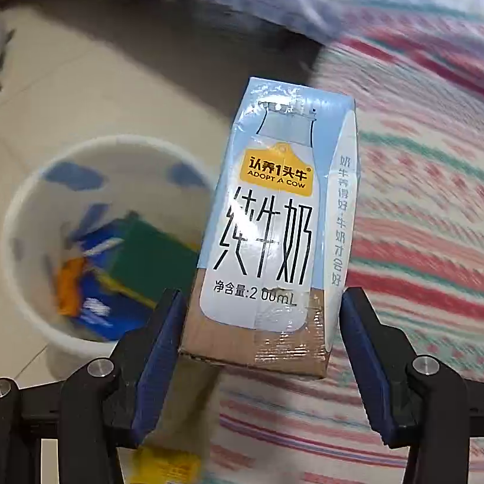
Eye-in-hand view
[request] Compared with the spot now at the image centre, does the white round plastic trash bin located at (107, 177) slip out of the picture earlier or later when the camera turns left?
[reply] later
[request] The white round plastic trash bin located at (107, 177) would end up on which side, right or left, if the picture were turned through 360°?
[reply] left
